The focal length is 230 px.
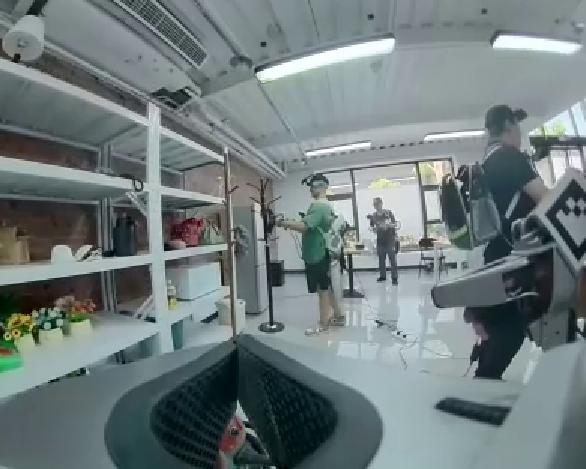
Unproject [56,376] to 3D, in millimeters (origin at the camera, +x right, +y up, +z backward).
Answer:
(-900, -599, -503)

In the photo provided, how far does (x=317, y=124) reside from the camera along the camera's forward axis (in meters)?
3.797

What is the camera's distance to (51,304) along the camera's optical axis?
2.939 feet

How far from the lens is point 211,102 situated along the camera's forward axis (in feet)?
8.529

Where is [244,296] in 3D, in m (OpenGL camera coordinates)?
(-0.640, -0.856, -2.976)

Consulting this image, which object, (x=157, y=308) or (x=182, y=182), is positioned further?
(x=182, y=182)

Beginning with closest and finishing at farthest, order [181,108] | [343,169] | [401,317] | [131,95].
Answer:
[131,95]
[181,108]
[401,317]
[343,169]

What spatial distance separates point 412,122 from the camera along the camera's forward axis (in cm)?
357.3

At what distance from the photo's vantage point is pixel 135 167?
164.3 cm

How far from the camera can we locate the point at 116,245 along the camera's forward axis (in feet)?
3.161

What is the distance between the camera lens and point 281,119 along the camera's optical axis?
335.6cm

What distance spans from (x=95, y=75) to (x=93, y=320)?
1913 mm

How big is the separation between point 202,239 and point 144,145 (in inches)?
36.35

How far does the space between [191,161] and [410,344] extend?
2.689 metres

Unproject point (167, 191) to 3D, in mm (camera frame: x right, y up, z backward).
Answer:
(-788, 280, -1279)

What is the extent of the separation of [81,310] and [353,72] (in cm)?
340.9

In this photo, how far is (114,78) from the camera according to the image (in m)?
1.233

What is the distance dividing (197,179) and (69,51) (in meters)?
1.958

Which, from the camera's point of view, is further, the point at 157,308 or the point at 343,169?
the point at 343,169

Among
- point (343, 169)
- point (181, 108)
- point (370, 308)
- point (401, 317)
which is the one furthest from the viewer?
point (343, 169)

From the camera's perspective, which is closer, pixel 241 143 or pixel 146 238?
pixel 146 238

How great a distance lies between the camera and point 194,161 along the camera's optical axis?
1.979 m

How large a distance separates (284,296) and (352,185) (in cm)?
350.3
